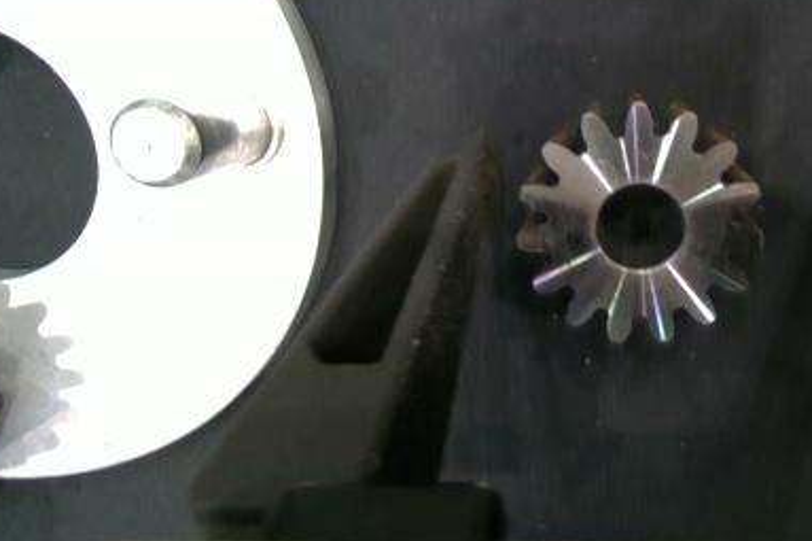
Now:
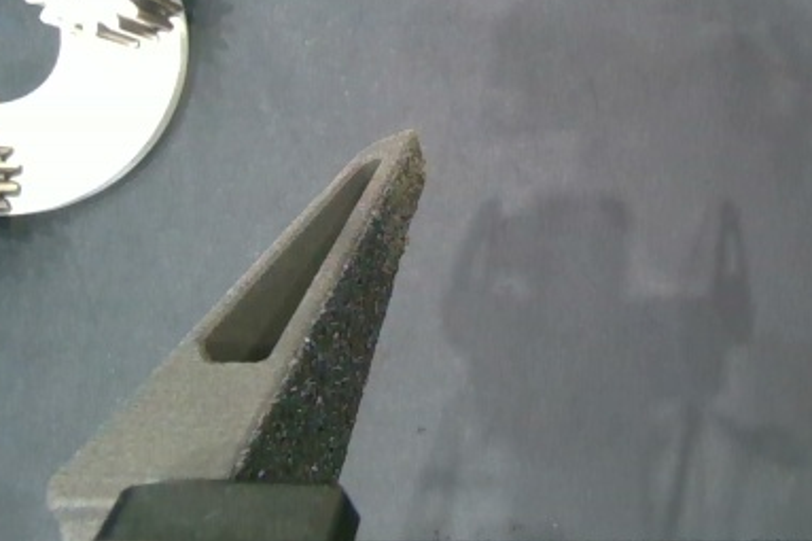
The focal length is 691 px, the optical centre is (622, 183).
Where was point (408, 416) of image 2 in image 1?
out of view
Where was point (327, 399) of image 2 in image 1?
on the gripper
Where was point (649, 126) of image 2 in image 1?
out of view
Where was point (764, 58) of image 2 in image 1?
out of view
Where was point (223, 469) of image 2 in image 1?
on the gripper
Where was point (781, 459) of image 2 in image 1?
out of view
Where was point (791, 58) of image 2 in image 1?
out of view
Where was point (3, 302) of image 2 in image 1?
out of view
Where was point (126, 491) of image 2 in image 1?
on the gripper
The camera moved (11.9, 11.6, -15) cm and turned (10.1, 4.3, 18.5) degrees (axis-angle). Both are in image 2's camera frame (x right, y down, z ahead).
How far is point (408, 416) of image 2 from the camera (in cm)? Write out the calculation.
In image 1: out of view, so can't triangulate
Estimated depth ≈ 28.6 cm
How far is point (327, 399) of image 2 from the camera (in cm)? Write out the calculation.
In image 1: it moves with the camera, so can't triangulate
Estimated depth ≈ 8.7 cm
